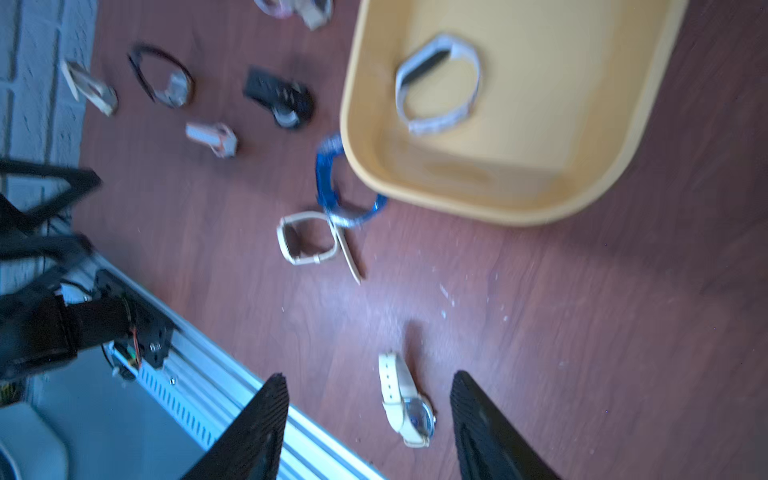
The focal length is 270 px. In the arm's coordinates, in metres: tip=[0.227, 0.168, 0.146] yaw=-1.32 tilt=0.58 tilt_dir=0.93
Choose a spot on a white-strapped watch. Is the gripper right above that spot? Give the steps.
White-strapped watch: pixel (427, 64)
Spot straight below the gripper: (439, 297)
Offset right in the image ~ -0.009 m
Offset up in the image ~ 0.176 m
Image right, in the arm's axes = (cos(yaw), sin(yaw)) = (cos(-1.32), sin(-1.32)) = (0.248, -0.969)
Image up, in the arm's axes = (-sin(yaw), cos(yaw)) = (0.969, 0.248)
Move = offset right * image right + offset up * image up = -0.009 * (0.248, -0.969) + 0.176 * (0.969, 0.248) = (0.168, 0.052) m
Goal = tip + move = (0.227, 0.168) + (0.168, 0.052) = (0.395, 0.220) m
Length of the move = sqrt(0.168**2 + 0.052**2) = 0.176 m
Lined up (within 0.02 m)? 0.176 >= 0.02, so no
